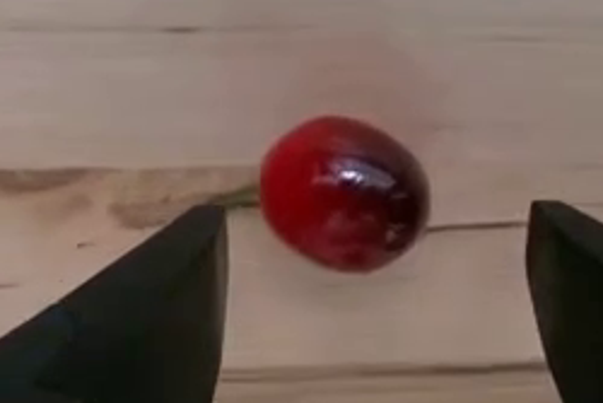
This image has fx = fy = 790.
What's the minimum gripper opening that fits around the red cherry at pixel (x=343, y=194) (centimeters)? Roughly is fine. About 2 cm.
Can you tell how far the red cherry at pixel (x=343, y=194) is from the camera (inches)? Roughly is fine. About 4 in from the camera.
